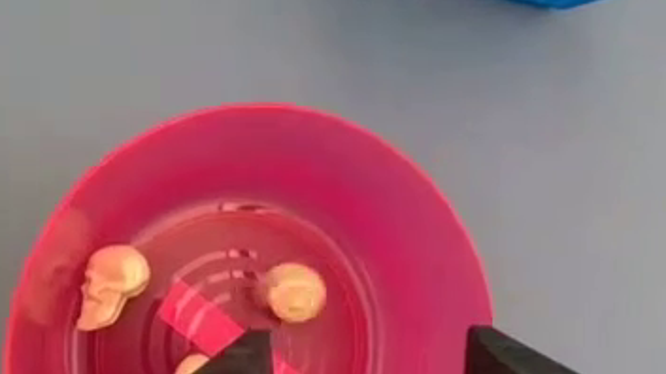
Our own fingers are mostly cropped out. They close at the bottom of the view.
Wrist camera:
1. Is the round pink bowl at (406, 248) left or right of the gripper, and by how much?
right: 0.6 inches
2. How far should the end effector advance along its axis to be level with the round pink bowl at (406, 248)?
~2.8 inches
